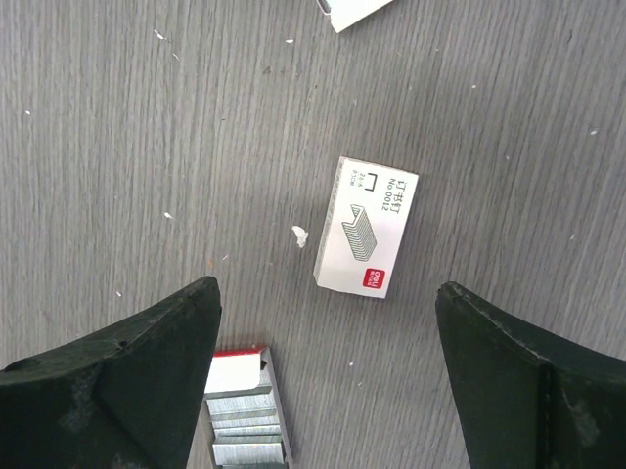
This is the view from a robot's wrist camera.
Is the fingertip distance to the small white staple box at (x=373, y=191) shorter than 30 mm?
no
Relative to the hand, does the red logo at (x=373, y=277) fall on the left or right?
right
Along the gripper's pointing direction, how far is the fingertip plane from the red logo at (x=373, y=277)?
20 mm
